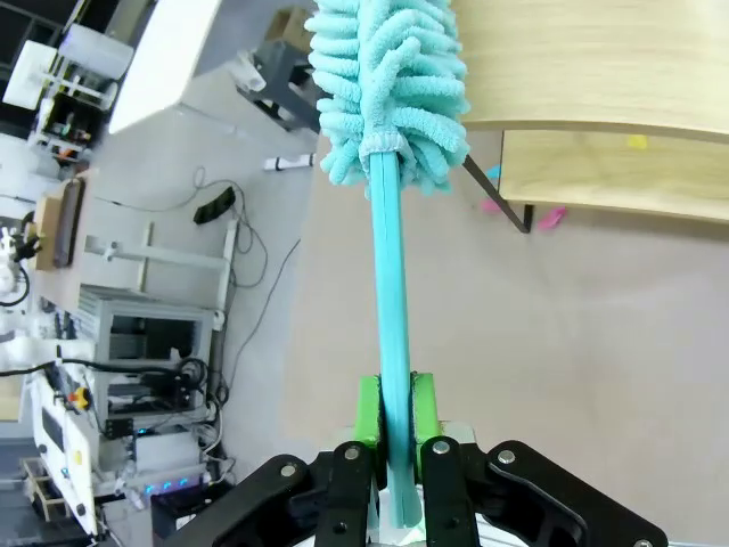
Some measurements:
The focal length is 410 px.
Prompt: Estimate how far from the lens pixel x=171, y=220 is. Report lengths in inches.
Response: 100.6 in.

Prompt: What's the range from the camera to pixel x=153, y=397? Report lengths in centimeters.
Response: 188.2 cm.

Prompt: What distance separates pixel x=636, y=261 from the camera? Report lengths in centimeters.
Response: 45.9 cm.

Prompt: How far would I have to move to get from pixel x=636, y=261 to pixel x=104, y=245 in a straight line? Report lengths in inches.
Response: 70.6 in.

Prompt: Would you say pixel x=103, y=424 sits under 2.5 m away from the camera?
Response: Yep.

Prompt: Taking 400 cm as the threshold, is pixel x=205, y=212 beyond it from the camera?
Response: Nope.

